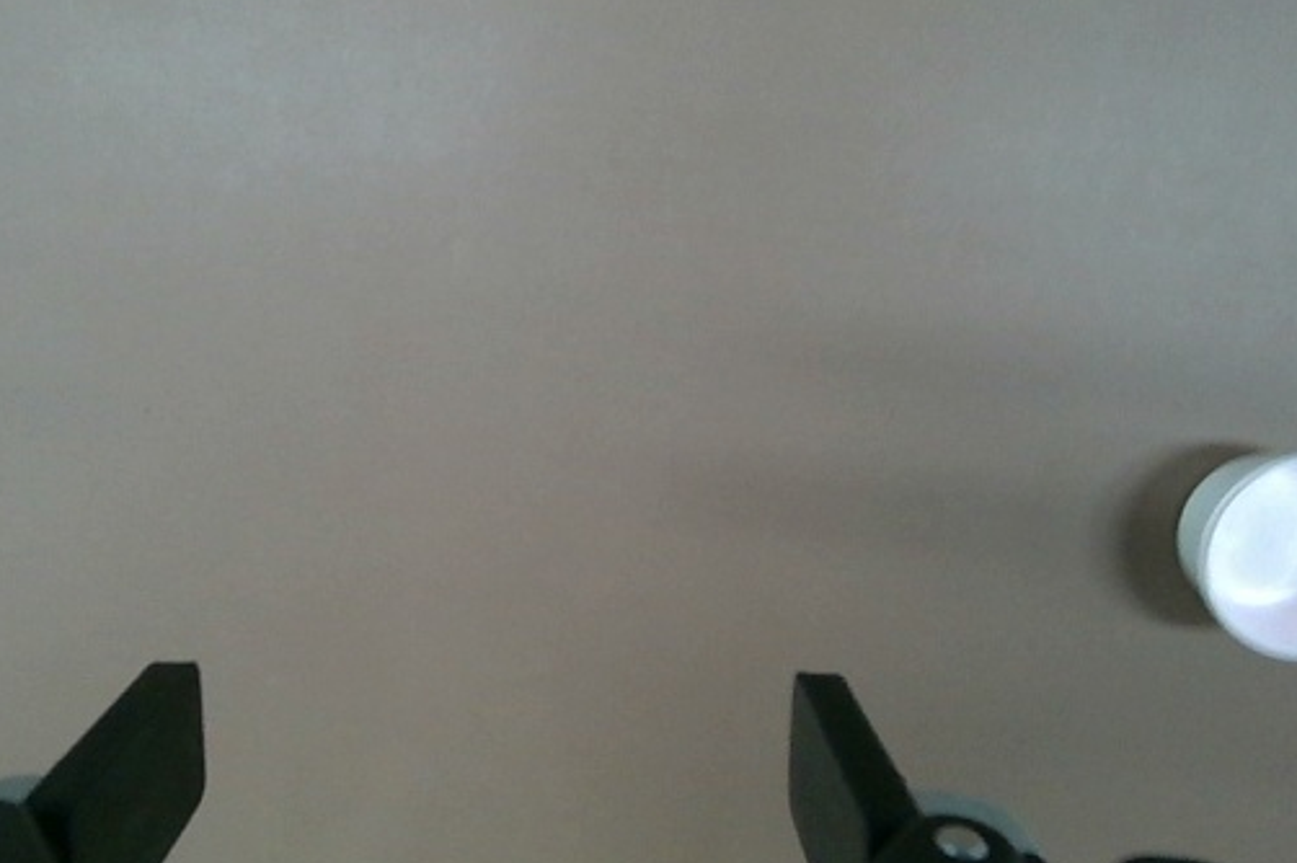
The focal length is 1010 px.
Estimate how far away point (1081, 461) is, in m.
0.613
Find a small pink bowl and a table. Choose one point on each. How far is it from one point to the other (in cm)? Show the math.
Small pink bowl: at (1282, 556), depth ~ 58.9 cm
Table: at (497, 732), depth ~ 65.6 cm
Gap across the image ~ 48.8 cm
Depth gap = 65.6 - 58.9 = 6.7 cm
Distance = sqrt(gap across the image**2 + depth gap**2) = sqrt(48.8**2 + 6.7**2) = 49.3 cm
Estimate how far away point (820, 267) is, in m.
0.604
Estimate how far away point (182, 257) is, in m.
0.623
